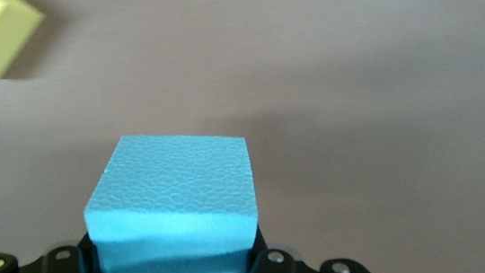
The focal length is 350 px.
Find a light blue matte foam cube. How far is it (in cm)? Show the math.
Position in the image: (171, 214)
Endpoints: (86, 225), (256, 225)
Span in pixels = 256 − 86 = 170 px
Real span ≈ 5.7 cm
Depth = focal length × real span ÷ span in pixels = 350 × 5.7 ÷ 170 = 11.7 cm
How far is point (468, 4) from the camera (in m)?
0.283
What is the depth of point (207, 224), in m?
0.114
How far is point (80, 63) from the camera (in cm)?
28.0
